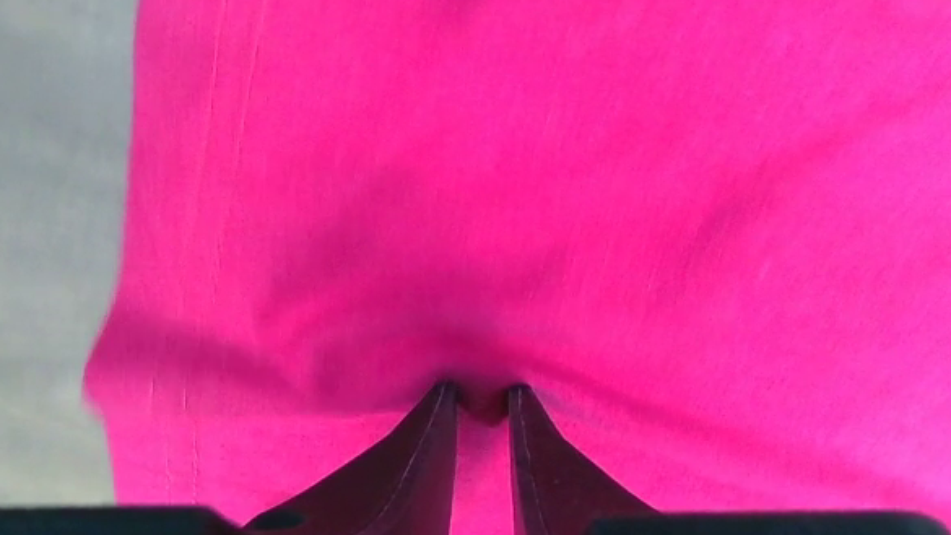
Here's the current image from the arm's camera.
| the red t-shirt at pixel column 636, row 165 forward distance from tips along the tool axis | 2.5 cm |
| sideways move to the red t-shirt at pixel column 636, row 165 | 3.2 cm to the right |
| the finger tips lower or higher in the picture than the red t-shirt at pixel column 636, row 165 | lower |
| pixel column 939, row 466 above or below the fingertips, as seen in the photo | below |
